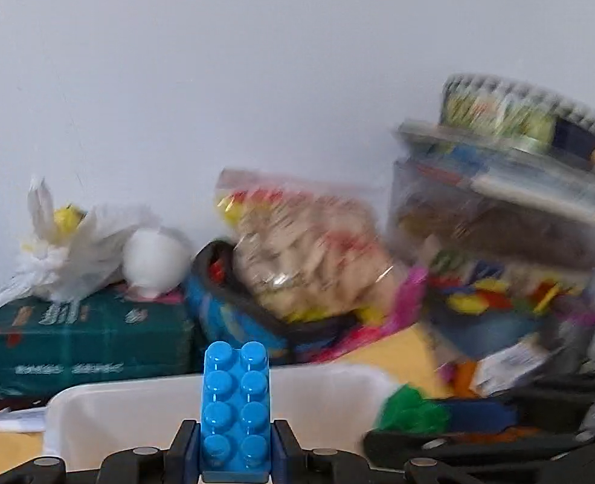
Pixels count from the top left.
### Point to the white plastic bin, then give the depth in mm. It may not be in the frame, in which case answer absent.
[126, 414], 293 mm

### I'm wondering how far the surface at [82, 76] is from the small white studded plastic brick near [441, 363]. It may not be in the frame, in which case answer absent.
absent

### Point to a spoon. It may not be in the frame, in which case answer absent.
absent

